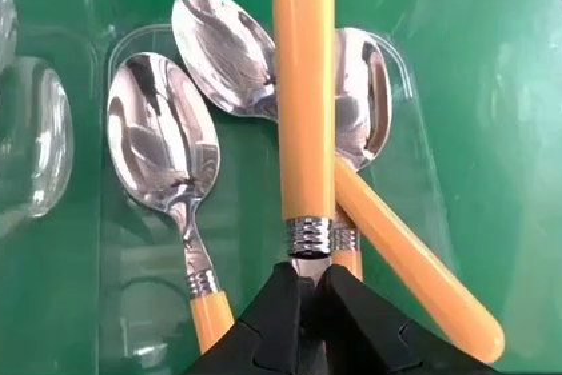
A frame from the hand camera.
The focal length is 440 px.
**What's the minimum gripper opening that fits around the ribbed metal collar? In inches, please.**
0.4

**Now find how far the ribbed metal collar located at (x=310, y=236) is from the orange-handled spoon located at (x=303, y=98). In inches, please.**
1.3

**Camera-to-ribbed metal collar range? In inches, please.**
4.1

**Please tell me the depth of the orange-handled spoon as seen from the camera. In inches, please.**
4.2

